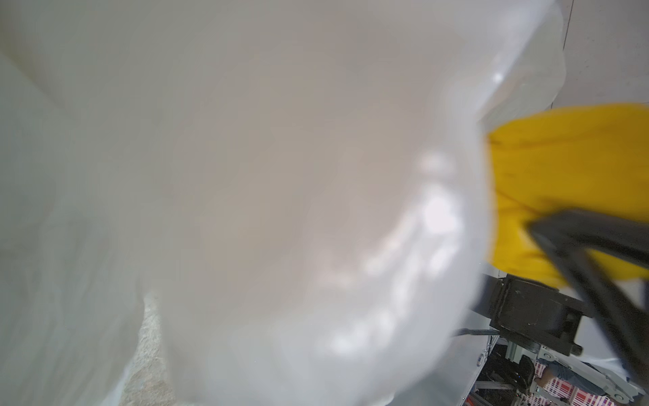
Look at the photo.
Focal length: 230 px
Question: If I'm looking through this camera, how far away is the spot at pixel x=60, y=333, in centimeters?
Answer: About 9.8 centimeters from the camera.

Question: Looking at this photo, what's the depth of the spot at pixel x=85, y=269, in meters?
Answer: The spot at pixel x=85, y=269 sits about 0.109 meters away.

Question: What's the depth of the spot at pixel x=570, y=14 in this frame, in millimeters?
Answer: 392 millimeters.

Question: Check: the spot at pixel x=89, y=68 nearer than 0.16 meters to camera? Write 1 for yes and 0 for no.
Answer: 1

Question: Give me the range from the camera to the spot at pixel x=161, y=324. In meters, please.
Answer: The camera is 0.140 meters from the spot at pixel x=161, y=324.

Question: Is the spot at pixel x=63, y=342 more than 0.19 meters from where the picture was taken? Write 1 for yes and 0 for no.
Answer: 0

